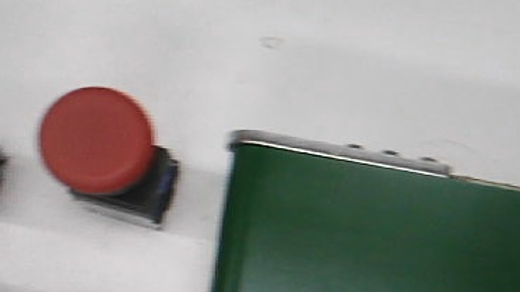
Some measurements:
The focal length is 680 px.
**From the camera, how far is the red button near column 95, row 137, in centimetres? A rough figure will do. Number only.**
23

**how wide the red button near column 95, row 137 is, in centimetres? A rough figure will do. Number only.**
4

